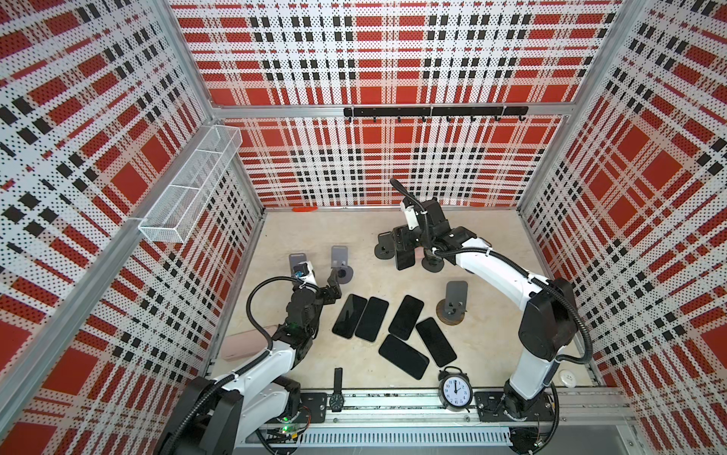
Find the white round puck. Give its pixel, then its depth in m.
(566, 376), 0.793 m
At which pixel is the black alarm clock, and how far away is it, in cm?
(454, 389), 75.6 cm
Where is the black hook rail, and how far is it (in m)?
(373, 112), 0.904 m
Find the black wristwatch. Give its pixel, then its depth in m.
(337, 399), 0.760 m
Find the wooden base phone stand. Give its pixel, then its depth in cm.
(451, 310), 87.1 cm
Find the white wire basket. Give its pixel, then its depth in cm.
(172, 217), 69.5 cm
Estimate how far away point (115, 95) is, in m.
0.599
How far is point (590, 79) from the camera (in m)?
0.834
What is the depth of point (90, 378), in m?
0.542
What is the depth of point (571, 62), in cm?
82.1
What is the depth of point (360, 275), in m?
1.024
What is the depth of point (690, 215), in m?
0.595
